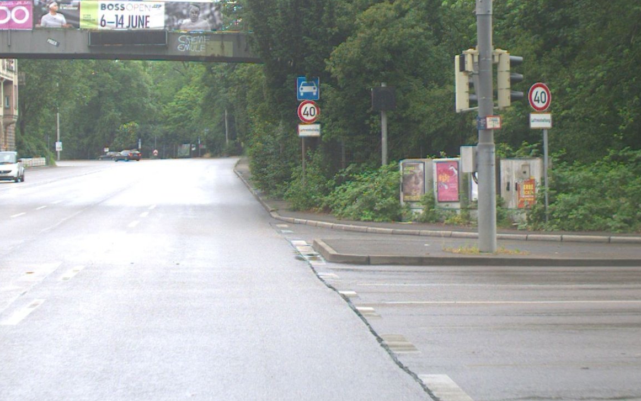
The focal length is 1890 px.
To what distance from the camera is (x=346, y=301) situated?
20.3 meters

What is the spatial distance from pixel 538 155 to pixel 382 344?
1019 inches

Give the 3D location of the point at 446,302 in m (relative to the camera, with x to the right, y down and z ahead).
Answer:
(1.34, 1.08, 20.21)

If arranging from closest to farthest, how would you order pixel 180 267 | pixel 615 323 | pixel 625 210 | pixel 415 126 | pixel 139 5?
pixel 615 323, pixel 180 267, pixel 625 210, pixel 415 126, pixel 139 5

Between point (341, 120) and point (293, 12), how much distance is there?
3636 mm

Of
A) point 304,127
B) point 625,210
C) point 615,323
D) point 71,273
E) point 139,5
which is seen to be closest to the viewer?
point 615,323

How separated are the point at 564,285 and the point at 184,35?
36.9 m

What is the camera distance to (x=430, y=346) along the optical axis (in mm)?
15684

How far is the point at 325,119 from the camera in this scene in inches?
1944

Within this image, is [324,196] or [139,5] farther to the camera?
[139,5]

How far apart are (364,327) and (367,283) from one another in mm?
5781

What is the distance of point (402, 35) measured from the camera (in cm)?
4583

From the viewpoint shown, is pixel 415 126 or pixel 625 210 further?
pixel 415 126

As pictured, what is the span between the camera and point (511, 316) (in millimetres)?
18921

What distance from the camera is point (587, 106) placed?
4192cm

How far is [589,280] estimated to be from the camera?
24855mm

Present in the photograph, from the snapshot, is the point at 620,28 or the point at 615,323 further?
the point at 620,28

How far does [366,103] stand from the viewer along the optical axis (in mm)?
47652

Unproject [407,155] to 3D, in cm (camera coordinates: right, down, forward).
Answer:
(238, -122, 5174)

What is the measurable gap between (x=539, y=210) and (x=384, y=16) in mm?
8522

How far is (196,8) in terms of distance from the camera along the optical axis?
60.2 meters

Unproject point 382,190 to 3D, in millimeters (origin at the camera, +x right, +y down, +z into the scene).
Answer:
(1396, -232, 43006)

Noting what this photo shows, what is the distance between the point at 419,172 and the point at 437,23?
21.8ft
